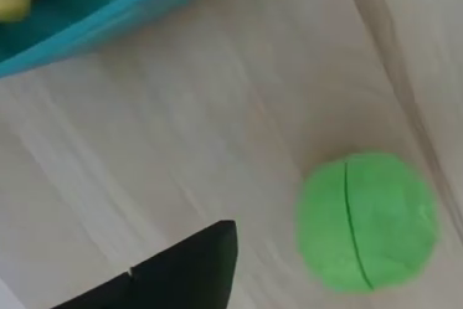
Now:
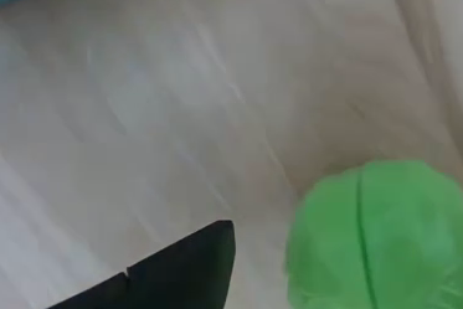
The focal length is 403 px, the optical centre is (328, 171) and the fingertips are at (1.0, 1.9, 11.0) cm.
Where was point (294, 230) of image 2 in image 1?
[300, 200]
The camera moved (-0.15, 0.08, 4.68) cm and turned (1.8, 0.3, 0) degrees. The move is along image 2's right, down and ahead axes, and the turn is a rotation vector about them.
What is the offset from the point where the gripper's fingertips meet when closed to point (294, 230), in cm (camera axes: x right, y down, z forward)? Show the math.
Match in image 1: (300, 200)
Lens distortion: small
With the camera's turn undone = (300, 200) rotated by (-1.8, -0.3, 0) degrees = (298, 213)
Shift in y = 213 - 230 = -17 px
Pixels from centre = 213 - 171 = 42 px
Depth = (focal length * move down - pixels from centre * move ahead) / shift = (403 * 0.08 - 42 * 4.68) / (-17) = (32.24 - 196.56) / (-17) = -164.32 / (-17) = 9.7 cm
Right of the camera = (x - centre x) * depth / focal length = (294 - 328) * 9.7 / 403 = -0.8 cm
Down from the camera = (y - centre y) * depth / focal length = (230 - 171) * 9.7 / 403 = 1.4 cm
Offset = (right, down, depth) - fingertips = (-0.8, 1.4, 9.7) - (1.0, 1.9, 11.0) = (-1.8, -0.5, -1.3) cm
Between the fingers? yes
